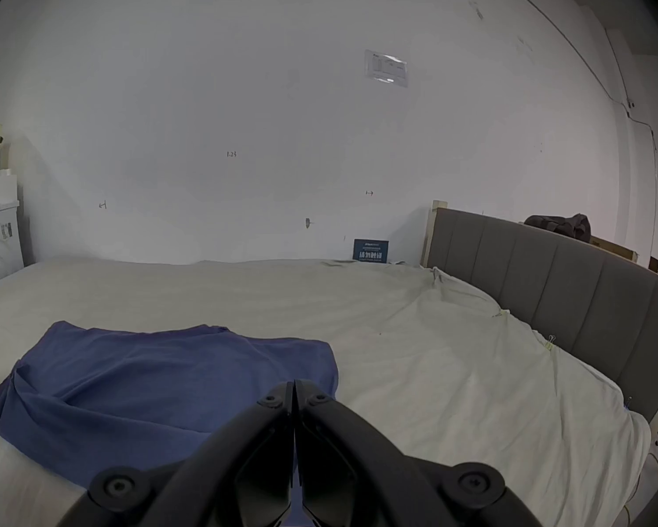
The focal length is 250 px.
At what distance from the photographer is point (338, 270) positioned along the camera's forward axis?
0.969m

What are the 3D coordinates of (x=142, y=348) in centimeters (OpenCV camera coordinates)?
(-34.7, 15.8, 36.3)

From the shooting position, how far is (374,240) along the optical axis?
3.842 ft

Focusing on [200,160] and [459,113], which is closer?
[200,160]

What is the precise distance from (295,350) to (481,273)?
710 mm

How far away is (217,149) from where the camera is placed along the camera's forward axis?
0.896 metres

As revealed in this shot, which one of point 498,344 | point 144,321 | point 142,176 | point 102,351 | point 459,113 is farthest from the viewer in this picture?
point 459,113

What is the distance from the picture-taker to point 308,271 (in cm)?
92.9

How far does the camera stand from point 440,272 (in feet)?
3.010

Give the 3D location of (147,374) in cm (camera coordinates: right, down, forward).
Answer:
(-29.5, 18.4, 31.0)

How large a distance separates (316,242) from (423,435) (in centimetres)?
90.3

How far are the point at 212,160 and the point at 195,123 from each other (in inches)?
7.18

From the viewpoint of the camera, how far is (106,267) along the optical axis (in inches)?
30.18

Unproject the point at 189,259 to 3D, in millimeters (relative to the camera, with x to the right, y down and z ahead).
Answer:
(-612, -24, 986)

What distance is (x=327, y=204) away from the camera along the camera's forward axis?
107.3 cm

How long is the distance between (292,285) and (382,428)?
1.774 feet

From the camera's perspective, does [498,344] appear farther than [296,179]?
No

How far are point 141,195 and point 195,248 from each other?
0.352 metres

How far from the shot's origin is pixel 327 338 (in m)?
0.511

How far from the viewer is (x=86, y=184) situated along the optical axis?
0.755 meters

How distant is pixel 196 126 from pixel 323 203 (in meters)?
0.645

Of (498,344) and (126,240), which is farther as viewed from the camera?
(126,240)

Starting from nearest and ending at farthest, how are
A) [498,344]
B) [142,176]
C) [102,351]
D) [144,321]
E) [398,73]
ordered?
[102,351] < [144,321] < [498,344] < [142,176] < [398,73]
